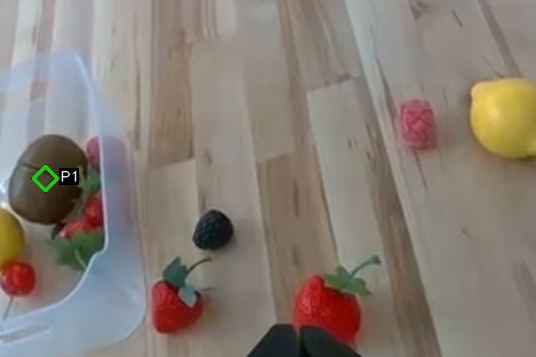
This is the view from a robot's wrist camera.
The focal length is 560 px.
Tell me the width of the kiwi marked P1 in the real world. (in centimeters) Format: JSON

{"estimate_cm": 4.9}

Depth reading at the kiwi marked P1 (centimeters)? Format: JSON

{"estimate_cm": 38.3}

